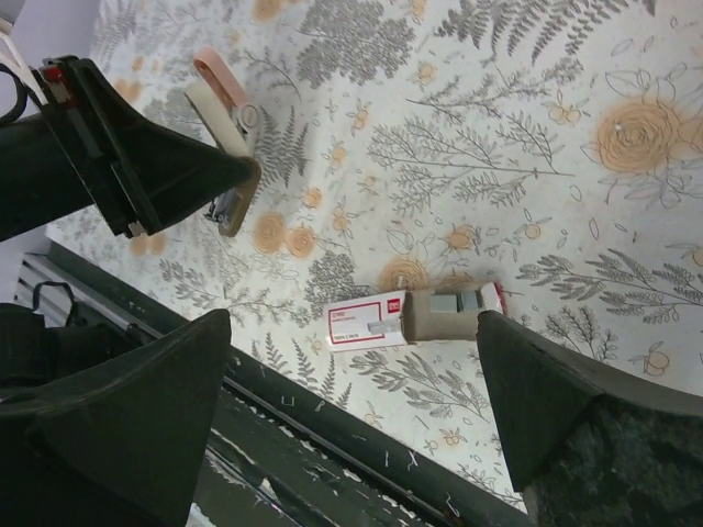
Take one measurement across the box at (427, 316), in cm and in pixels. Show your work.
Actual span ≈ 12.8 cm
Endpoints: (326, 326), (503, 309)
Apparent span = √((503 - 326)² + (326 - 309)²) = 178 px
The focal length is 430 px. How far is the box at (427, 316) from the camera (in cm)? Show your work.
Depth = focal length × actual span / apparent span = 430 × 12.8 / 178 = 30.9 cm
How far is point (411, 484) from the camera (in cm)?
32.0
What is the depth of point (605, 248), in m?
0.250
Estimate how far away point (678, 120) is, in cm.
23.7
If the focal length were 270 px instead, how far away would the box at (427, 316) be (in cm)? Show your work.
Depth = focal length × actual span / apparent span = 270 × 12.8 / 178 = 19.4 cm
